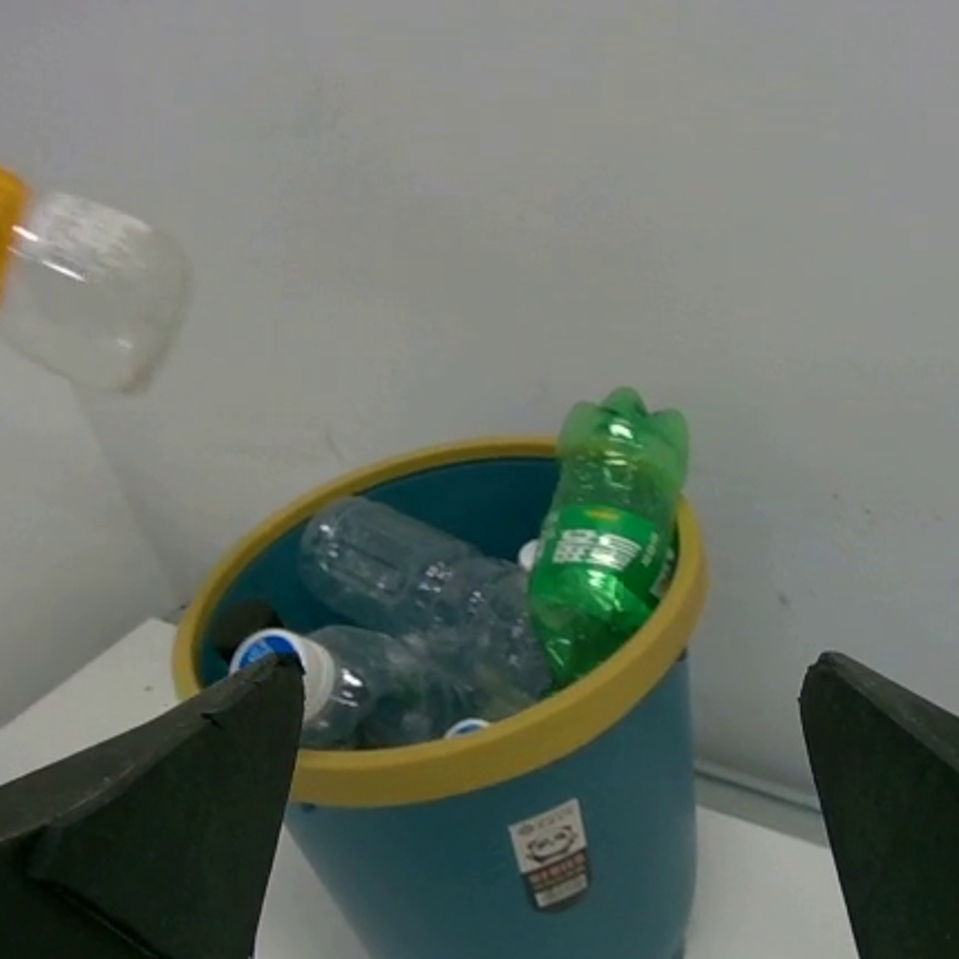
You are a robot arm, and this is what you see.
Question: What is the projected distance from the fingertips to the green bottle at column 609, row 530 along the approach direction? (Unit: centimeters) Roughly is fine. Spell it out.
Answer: sixteen centimetres

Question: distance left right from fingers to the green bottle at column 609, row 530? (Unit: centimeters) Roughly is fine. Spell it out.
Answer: right by two centimetres

